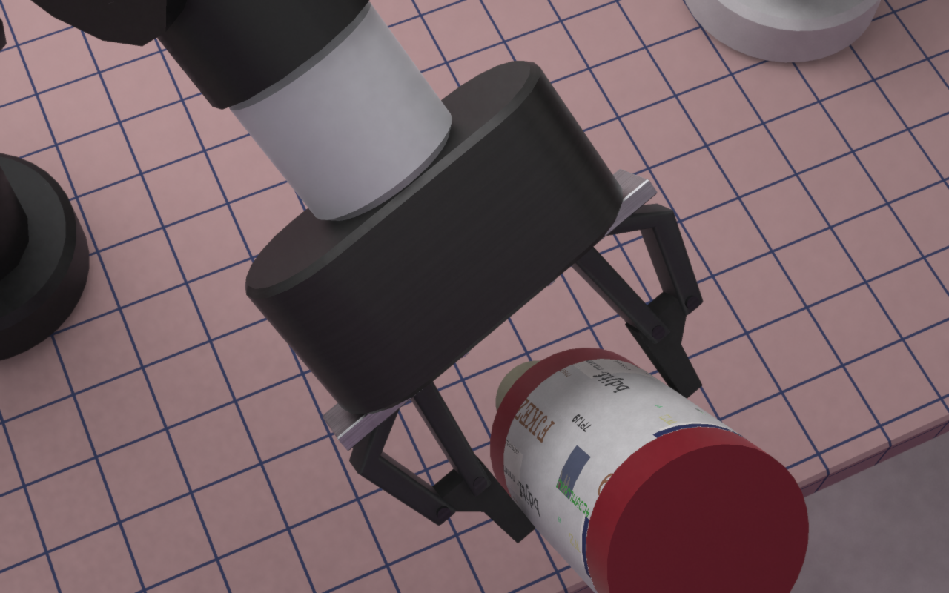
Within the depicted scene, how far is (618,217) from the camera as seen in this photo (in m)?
0.443

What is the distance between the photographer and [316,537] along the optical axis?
62.7 cm

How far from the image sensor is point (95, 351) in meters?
0.664

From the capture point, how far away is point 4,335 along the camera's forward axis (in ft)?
2.093

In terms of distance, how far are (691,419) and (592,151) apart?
3.40 inches

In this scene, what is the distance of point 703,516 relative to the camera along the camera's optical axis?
0.407 metres

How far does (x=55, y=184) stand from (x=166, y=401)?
116mm

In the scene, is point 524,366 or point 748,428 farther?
point 748,428

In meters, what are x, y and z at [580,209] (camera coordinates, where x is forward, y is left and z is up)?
(0.423, -0.032, 0.026)

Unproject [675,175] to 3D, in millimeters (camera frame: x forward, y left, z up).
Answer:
(713, -101, 61)

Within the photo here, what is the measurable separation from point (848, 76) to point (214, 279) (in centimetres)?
34.4

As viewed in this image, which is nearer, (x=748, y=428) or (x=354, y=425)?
(x=354, y=425)

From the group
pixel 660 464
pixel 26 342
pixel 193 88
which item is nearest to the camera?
pixel 660 464

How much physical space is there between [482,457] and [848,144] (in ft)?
0.832

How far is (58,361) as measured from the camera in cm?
66.1

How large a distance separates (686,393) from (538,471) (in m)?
0.060

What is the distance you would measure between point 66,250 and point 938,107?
0.443m

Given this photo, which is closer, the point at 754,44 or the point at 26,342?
the point at 26,342

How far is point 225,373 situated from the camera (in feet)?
2.166

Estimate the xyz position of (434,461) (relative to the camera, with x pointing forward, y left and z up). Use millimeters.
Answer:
(644, 18, -75)

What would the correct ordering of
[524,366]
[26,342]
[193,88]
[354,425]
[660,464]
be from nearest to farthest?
[660,464] < [354,425] < [524,366] < [26,342] < [193,88]

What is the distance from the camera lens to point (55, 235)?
65.1cm

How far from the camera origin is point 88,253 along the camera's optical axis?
2.231 ft
